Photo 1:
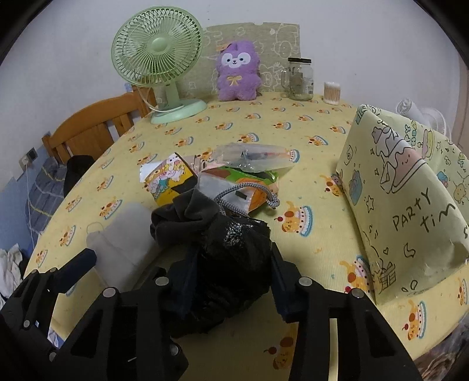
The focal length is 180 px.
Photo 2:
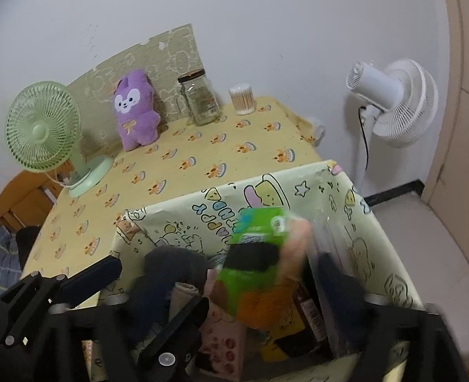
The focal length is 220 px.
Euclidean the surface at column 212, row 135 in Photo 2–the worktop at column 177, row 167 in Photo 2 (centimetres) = 11.9
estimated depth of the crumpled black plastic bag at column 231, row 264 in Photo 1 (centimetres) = 9.7
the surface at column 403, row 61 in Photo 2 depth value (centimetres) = 41.0
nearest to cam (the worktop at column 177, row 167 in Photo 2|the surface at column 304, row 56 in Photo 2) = worktop at column 177, row 167 in Photo 2
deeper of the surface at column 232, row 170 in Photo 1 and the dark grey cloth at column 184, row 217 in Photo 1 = surface at column 232, row 170 in Photo 1
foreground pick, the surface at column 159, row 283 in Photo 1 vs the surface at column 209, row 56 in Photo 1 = surface at column 159, row 283 in Photo 1
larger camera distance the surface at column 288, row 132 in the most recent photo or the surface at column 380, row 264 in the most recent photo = surface at column 288, row 132 in the most recent photo
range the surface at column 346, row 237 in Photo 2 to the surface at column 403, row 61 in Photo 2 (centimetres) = 64.9
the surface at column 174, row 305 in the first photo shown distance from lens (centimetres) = 6.5
